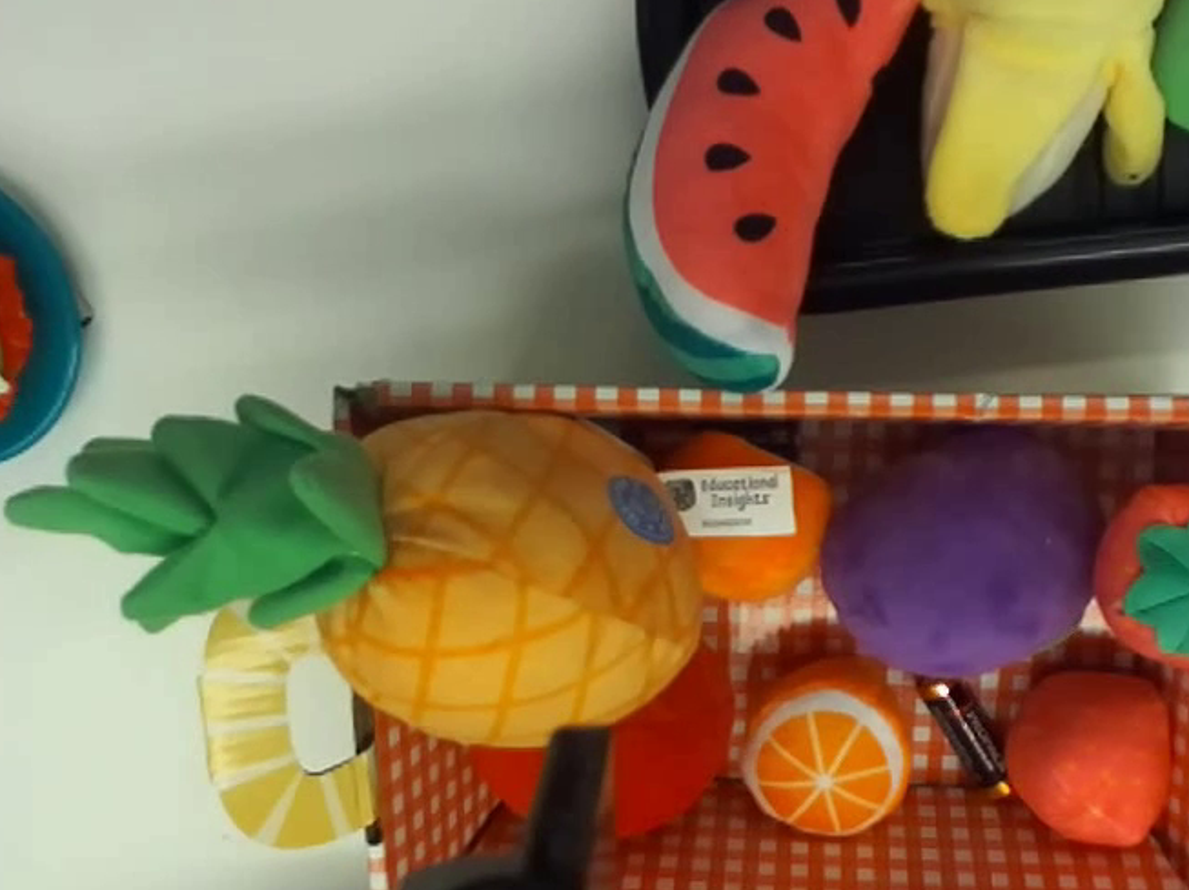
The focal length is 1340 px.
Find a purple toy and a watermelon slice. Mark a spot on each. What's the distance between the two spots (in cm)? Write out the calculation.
Purple toy: at (965, 534), depth: about 37.3 cm
Watermelon slice: at (763, 97), depth: about 33.4 cm
Gap across the image: about 12.2 cm
Depth gap = 37.3 - 33.4 = 3.9 cm
Straight-line distance = sqrt(gap across the image^2 + depth gap^2) = sqrt(12.2^2 + 3.9^2) = 12.8 cm
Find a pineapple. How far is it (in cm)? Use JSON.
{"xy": [472, 543], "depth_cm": 30.1}
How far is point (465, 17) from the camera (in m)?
0.407
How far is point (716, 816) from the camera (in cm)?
45.5
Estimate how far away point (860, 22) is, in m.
0.348
